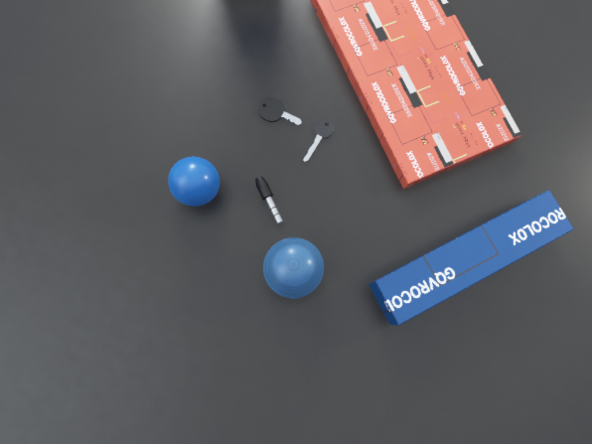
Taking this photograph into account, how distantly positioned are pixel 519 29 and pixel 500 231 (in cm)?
26.3

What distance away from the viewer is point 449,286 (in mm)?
389

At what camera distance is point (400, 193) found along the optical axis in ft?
1.47

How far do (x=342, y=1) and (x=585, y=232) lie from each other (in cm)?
36.5

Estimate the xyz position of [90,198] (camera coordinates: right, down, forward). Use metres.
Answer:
(-0.205, -0.024, 0.447)

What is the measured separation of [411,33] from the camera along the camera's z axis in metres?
0.47

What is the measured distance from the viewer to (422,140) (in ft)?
1.44

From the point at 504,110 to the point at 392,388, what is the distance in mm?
311

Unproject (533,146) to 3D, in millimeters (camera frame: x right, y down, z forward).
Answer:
(264, -84, 461)

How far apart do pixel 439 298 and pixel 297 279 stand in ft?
0.43

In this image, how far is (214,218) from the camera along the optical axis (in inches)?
17.45

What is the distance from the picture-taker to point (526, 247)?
0.40 metres

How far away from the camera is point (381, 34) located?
0.47 m

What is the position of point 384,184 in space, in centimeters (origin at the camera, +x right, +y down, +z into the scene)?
(9.5, -4.0, 45.1)

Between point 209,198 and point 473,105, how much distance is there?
0.958ft

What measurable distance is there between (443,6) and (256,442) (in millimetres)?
495

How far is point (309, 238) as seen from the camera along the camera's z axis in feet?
1.44

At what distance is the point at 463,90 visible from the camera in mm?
452
